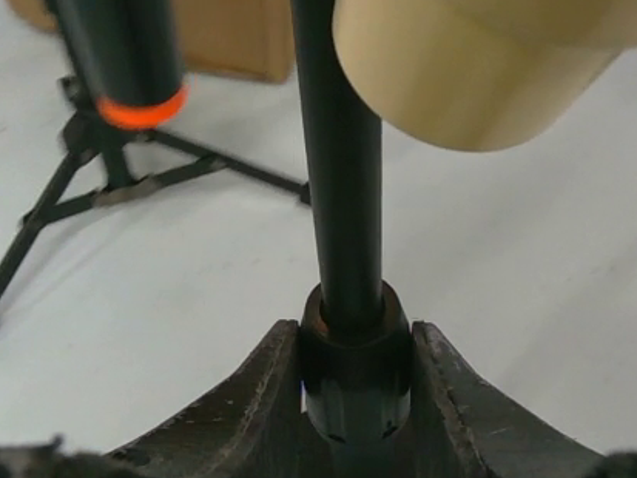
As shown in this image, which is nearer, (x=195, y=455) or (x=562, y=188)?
(x=195, y=455)

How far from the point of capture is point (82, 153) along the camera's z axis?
0.330m

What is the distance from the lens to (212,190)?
37.8cm

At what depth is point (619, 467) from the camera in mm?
38

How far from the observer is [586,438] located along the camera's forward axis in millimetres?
278

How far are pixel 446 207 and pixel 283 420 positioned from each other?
293 mm

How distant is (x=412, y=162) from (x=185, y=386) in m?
0.187

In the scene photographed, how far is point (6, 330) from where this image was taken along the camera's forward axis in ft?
1.040

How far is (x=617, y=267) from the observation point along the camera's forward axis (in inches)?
13.41

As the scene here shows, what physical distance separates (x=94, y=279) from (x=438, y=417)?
275 mm

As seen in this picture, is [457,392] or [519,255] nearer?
[457,392]

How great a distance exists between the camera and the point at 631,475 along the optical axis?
0.036 metres

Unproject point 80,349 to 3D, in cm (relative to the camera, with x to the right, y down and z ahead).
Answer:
(-10.8, 5.1, 31.0)

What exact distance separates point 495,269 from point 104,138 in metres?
0.207

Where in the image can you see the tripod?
(88, 181)

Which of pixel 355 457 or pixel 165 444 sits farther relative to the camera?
pixel 355 457

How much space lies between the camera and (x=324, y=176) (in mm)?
98

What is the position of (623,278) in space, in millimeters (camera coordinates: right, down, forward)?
(160, 21, 336)
